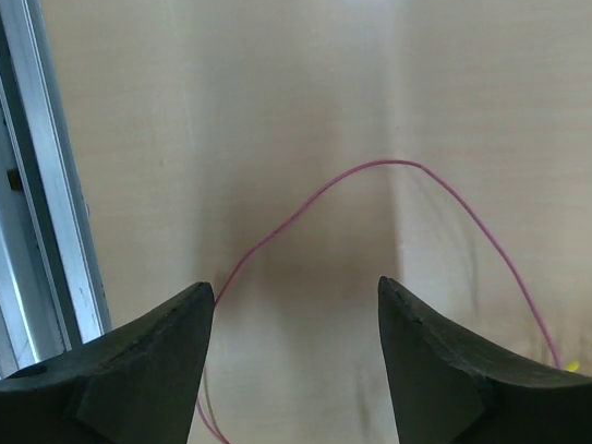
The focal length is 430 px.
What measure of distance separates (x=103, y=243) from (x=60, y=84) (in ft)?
0.186

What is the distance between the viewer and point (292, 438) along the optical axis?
0.176 metres

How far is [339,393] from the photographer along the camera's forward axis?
17.1 cm

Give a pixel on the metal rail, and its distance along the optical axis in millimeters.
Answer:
[24,187], 157 millimeters

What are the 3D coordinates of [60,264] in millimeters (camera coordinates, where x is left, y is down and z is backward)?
(88, 16, -163)

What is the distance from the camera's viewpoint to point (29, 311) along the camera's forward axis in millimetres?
167

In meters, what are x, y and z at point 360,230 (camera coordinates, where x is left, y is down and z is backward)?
(-0.023, 0.003, -0.156)

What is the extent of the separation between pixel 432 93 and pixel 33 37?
0.440ft

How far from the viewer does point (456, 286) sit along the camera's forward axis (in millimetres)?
159

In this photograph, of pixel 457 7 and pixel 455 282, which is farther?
pixel 455 282

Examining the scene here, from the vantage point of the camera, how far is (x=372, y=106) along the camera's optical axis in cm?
14.6

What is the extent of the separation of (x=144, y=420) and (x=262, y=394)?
0.303 feet

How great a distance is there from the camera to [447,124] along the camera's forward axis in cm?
14.7

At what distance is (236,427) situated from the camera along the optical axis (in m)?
0.176

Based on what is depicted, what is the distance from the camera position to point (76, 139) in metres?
0.153

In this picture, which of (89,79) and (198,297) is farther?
(89,79)

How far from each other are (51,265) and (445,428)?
0.150 m
